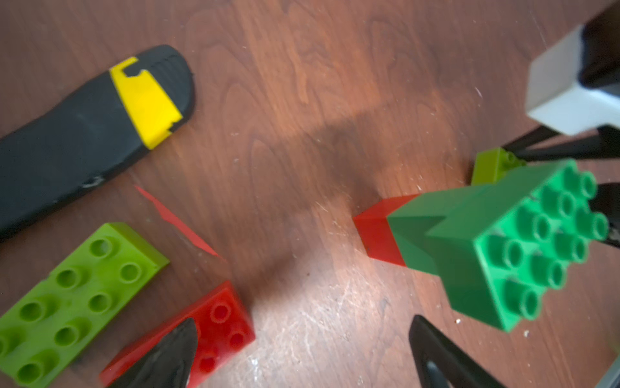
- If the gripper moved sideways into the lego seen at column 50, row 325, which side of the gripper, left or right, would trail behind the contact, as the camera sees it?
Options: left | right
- right
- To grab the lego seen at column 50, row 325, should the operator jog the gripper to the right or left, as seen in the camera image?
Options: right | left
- left
